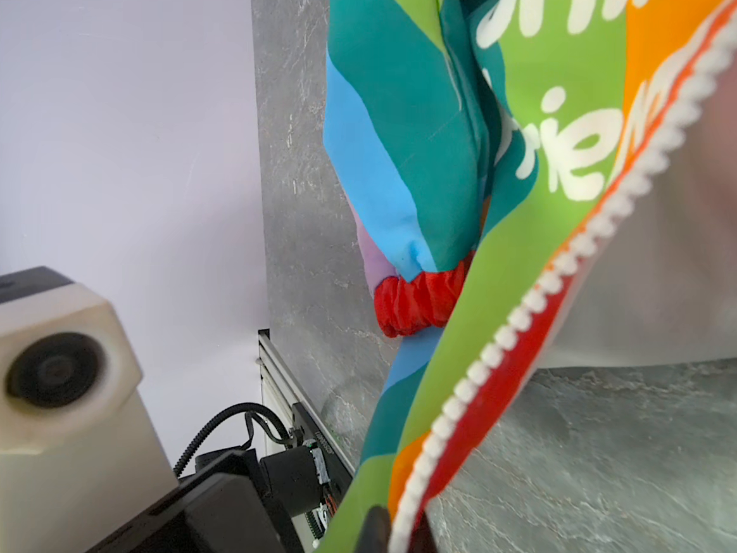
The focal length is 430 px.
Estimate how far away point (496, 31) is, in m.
0.133
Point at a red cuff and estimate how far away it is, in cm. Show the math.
Position in the image: (413, 306)
Edge pixels: (421, 274), (434, 325)
Span in the image = √((434 - 421)² + (325 - 274)²) = 53 px
Physical span ≈ 2.1 cm
Depth = focal length × physical span / span in the image = 430 × 2.1 / 53 = 17.0 cm
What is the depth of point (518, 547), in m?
0.209
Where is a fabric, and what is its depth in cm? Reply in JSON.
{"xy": [531, 48], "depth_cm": 12.2}
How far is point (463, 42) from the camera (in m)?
0.151
